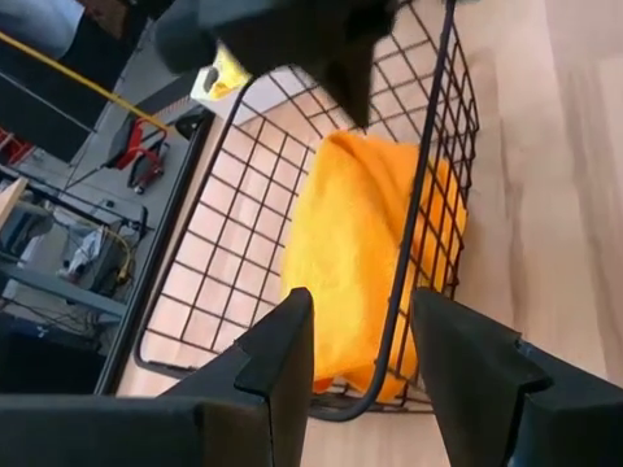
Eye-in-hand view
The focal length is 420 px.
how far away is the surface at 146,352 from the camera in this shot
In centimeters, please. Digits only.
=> 53.6
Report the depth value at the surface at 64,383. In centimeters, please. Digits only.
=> 234.4
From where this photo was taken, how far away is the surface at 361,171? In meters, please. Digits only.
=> 0.316
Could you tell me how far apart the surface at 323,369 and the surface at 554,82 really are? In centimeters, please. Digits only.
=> 29.5
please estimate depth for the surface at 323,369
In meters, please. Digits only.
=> 0.261
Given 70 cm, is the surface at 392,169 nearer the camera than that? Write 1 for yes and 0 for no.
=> 1
